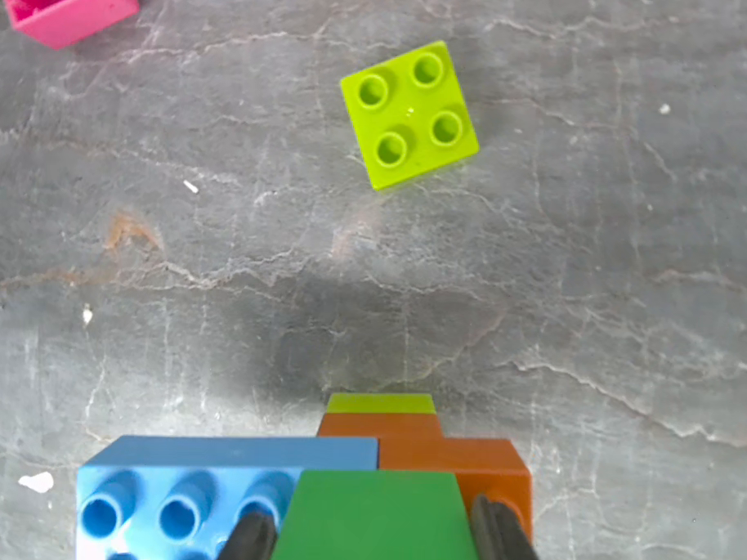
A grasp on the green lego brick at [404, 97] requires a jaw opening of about 3.1 centimeters.
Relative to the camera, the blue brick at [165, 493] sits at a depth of 11.5 centimeters.
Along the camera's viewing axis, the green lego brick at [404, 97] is 15.6 centimeters out.
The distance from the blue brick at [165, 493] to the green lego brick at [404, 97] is 10.9 centimeters.
